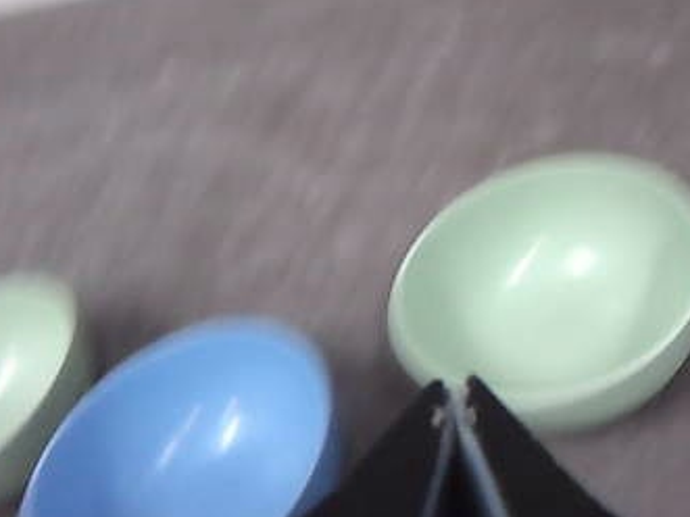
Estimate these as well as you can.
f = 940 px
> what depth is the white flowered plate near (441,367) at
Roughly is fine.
I can't answer that: there isn't a white flowered plate in the photo.
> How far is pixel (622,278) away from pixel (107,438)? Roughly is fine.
Roughly 24 cm
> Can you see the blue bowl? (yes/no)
Yes
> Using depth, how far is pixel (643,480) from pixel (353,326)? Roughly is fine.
Roughly 18 cm
